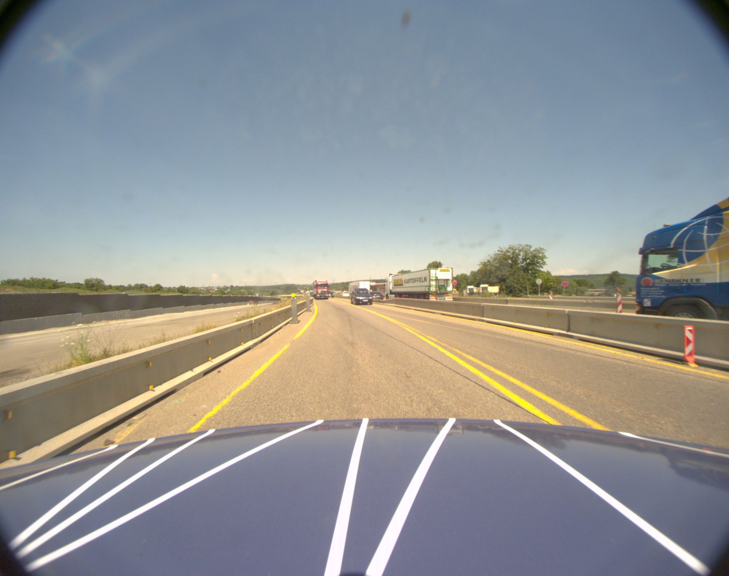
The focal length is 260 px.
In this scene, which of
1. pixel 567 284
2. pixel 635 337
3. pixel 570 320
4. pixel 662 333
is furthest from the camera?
pixel 567 284

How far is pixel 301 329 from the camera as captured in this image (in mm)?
11253

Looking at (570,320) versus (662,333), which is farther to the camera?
(570,320)

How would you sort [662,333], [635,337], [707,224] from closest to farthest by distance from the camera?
[662,333] < [635,337] < [707,224]

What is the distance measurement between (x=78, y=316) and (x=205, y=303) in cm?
4408

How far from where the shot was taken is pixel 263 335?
8706 millimetres

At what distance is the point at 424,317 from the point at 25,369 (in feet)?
60.3

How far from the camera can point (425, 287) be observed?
25452 millimetres

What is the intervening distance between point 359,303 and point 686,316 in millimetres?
23702

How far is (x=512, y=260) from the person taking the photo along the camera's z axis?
6905cm

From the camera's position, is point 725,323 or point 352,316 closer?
point 725,323

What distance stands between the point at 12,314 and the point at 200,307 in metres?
47.9

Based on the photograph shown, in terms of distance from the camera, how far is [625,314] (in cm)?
1292

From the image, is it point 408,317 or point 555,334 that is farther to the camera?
point 408,317

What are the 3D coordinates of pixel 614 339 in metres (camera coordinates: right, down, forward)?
(5.72, 1.11, 5.91)

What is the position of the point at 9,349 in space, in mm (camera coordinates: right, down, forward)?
(-23596, 3881, 16961)

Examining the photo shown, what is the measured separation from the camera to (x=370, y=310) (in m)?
19.6

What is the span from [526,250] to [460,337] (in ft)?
237

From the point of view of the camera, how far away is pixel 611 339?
598 cm

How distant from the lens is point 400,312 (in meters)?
17.5

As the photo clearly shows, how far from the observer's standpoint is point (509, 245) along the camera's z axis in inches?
2846

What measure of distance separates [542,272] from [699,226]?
7165cm

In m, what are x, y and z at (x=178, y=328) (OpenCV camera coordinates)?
(-18.23, 3.64, 24.91)
